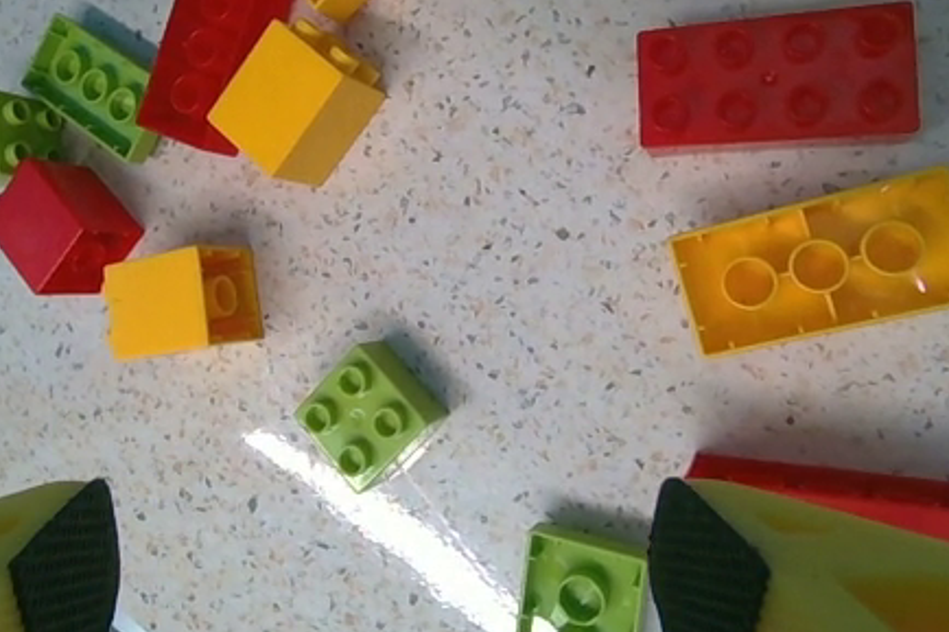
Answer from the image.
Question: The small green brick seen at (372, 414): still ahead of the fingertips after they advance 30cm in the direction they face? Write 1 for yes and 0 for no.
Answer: 0

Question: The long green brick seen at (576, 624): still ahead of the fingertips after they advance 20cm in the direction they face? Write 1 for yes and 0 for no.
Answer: 0

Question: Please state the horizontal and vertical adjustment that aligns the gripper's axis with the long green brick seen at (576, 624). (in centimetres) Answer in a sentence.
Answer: Move 5.4cm to the right and 13.1cm down.

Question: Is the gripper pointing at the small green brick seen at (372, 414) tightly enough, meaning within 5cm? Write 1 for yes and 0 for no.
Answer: 0

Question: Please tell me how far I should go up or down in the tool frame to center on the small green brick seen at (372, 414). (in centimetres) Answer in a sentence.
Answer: Move the gripper 9.2cm down.

